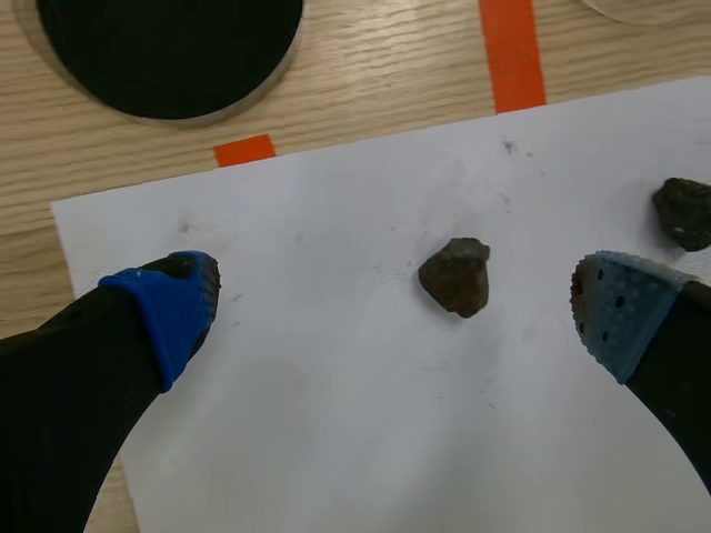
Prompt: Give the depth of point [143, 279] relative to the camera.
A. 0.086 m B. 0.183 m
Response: A. 0.086 m

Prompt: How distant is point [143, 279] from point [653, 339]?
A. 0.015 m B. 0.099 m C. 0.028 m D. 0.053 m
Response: B. 0.099 m

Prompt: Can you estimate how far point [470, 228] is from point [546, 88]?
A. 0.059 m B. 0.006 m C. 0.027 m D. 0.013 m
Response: A. 0.059 m

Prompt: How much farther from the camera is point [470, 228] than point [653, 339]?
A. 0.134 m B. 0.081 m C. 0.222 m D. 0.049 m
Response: B. 0.081 m

